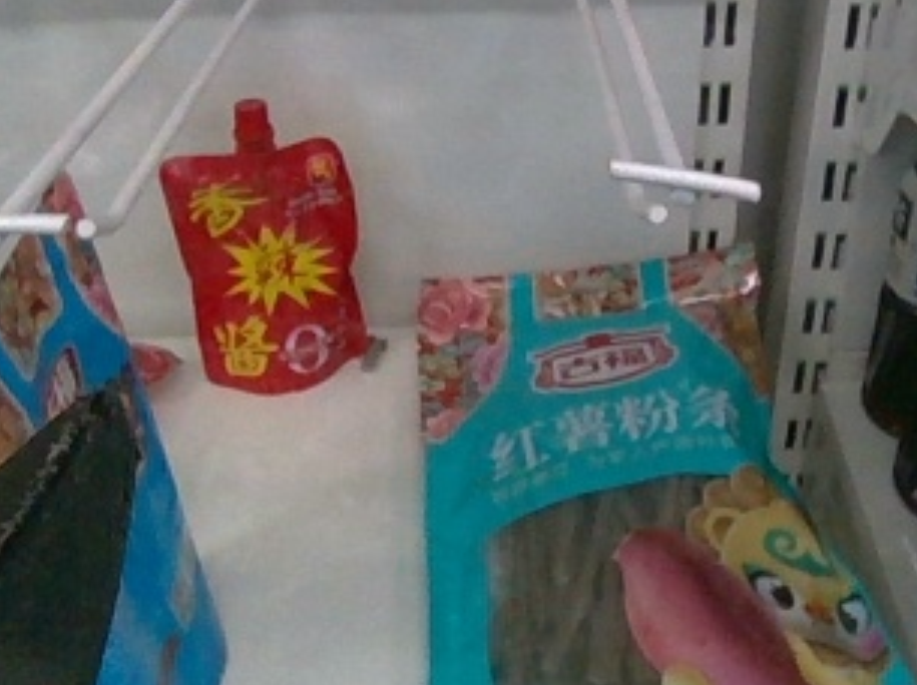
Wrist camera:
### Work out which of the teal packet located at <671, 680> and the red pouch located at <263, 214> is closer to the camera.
Of the teal packet located at <671, 680> and the red pouch located at <263, 214>, the camera is closer to the teal packet.

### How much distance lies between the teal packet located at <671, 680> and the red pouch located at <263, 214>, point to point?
The Euclidean distance from the teal packet located at <671, 680> to the red pouch located at <263, 214> measures 30.9 cm.

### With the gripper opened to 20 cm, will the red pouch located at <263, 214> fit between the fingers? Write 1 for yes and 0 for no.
1

